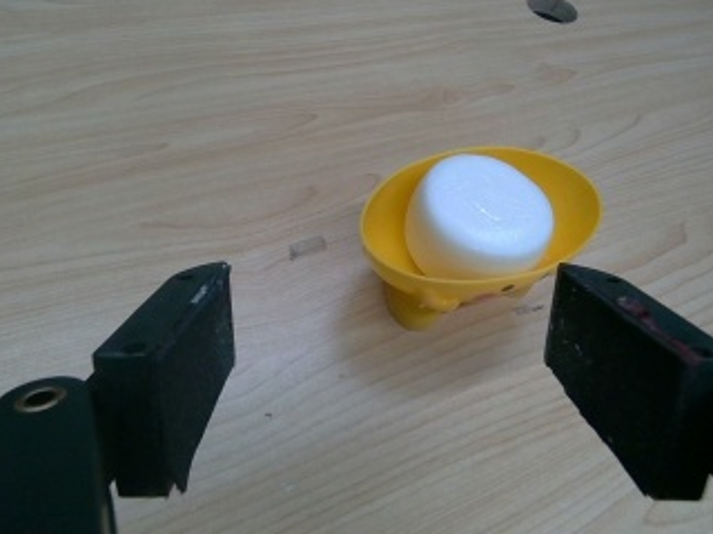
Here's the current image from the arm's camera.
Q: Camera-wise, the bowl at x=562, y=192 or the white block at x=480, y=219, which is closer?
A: white block
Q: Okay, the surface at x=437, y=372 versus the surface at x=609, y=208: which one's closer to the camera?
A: surface at x=437, y=372
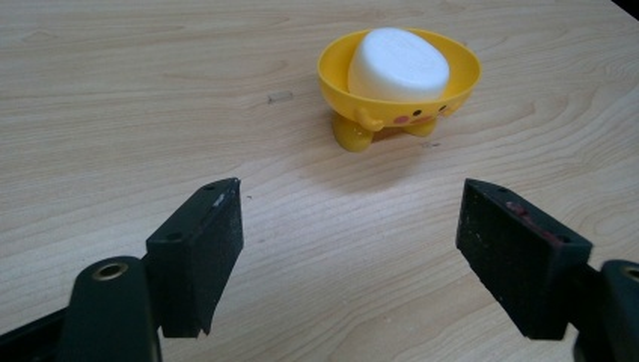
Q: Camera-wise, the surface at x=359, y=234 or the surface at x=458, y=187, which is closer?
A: surface at x=359, y=234
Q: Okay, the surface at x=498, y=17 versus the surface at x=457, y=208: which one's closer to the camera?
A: surface at x=457, y=208
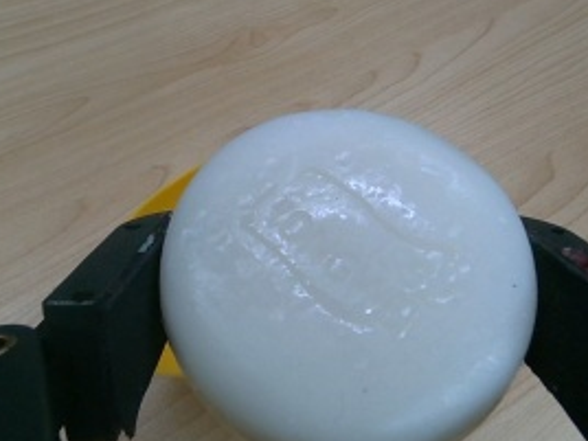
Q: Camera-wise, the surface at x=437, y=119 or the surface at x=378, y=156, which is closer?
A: surface at x=378, y=156
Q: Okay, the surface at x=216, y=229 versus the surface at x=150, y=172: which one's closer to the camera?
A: surface at x=216, y=229
